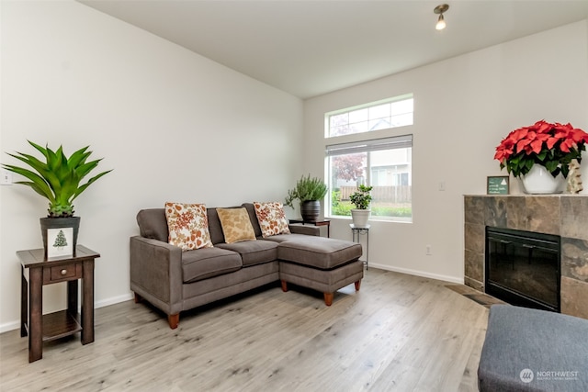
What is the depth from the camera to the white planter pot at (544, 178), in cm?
249.0
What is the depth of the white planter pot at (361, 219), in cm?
381.8
